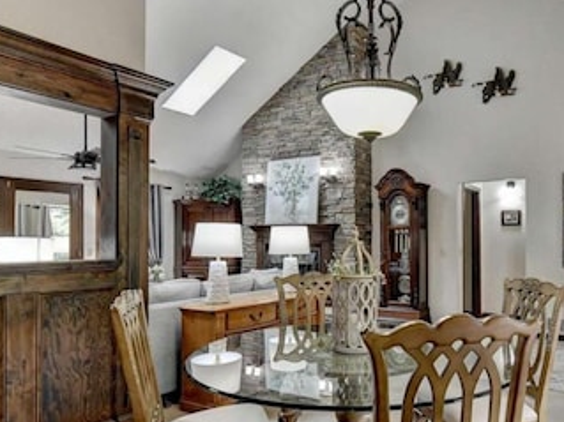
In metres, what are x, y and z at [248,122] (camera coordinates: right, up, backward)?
(-0.44, 1.33, -8.13)

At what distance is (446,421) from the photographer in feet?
7.12

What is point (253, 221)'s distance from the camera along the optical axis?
8.04 metres

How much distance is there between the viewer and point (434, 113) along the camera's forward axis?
6641mm

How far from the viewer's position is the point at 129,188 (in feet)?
11.1

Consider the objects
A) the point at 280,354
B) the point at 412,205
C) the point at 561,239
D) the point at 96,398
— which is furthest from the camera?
the point at 412,205

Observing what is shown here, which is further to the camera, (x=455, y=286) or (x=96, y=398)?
(x=455, y=286)

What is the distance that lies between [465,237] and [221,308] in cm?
400

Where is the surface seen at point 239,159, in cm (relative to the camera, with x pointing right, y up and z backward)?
(-61, 82, -871)

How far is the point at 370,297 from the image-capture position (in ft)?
7.55

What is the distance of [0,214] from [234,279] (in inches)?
149

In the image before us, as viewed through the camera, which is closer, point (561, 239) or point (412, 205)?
point (561, 239)

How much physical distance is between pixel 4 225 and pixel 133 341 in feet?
18.9

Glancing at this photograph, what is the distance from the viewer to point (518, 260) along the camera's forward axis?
6559mm

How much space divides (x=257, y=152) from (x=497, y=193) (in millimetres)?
3620

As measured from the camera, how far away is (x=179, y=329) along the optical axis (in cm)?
398

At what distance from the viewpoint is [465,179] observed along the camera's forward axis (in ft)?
20.9

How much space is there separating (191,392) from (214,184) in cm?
498

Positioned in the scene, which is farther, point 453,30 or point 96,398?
point 453,30

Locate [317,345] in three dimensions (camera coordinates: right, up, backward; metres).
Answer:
(0.19, -0.68, -2.56)

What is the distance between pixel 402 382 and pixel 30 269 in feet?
6.67

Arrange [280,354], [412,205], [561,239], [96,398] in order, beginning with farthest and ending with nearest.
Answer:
1. [412,205]
2. [561,239]
3. [96,398]
4. [280,354]

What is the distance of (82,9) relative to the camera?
317 centimetres
